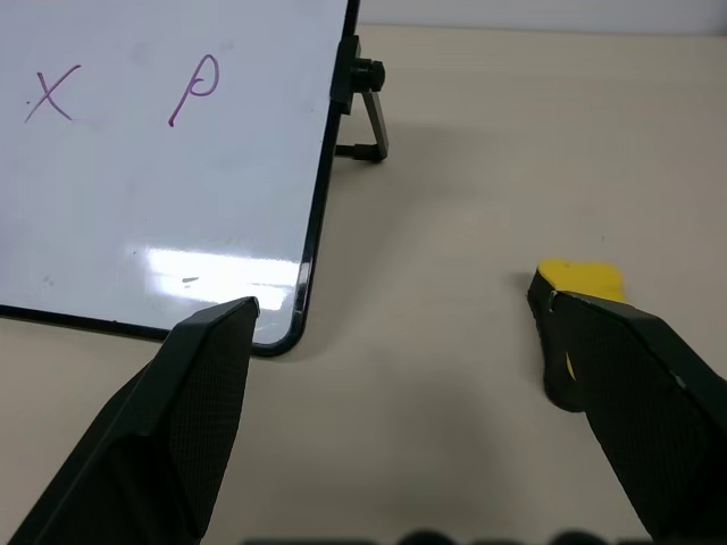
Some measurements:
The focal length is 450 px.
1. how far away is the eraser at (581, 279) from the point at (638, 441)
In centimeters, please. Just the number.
14
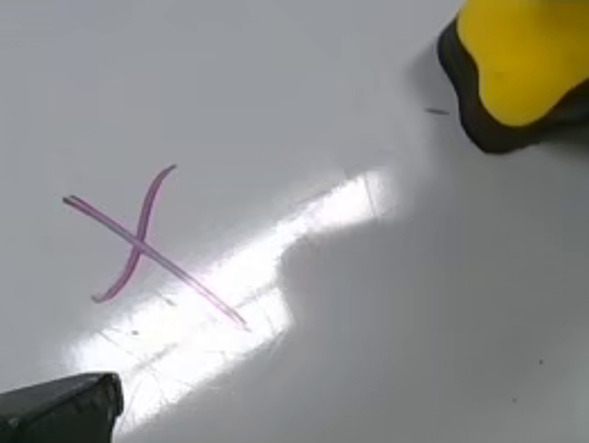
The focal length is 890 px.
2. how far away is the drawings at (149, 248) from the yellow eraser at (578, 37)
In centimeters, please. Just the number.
11
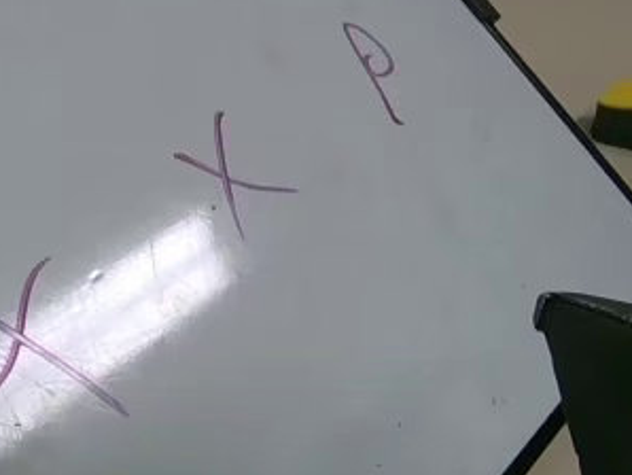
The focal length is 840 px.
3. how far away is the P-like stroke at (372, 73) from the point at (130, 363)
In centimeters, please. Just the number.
13
